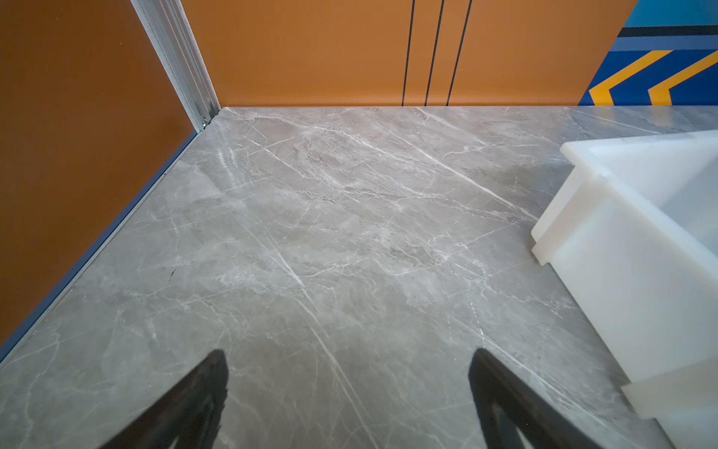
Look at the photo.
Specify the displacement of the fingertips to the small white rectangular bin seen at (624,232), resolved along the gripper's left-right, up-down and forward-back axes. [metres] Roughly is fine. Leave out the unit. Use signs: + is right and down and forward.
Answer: [0.15, -0.02, 0.06]
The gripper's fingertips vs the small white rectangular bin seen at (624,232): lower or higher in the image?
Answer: lower
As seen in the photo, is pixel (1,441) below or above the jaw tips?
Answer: below
